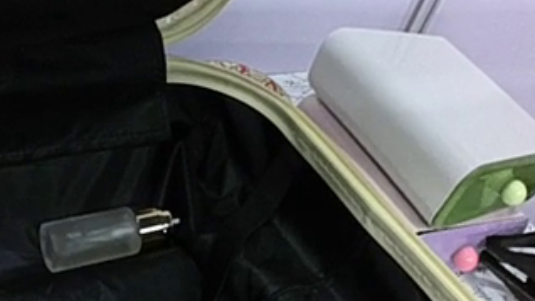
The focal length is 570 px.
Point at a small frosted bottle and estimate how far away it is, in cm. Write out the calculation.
Location: (98, 237)
Edges: (105, 210), (115, 259)
Span in the image = sqrt((115 - 105)**2 + (259 - 210)**2) = 50 px
Real span ~ 3.7 cm
Distance from the camera = focal length * real span / span in the image = 570 * 3.7 / 50 = 42.2 cm
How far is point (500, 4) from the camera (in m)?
0.690
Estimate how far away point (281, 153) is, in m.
0.449
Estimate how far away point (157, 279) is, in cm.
41.4
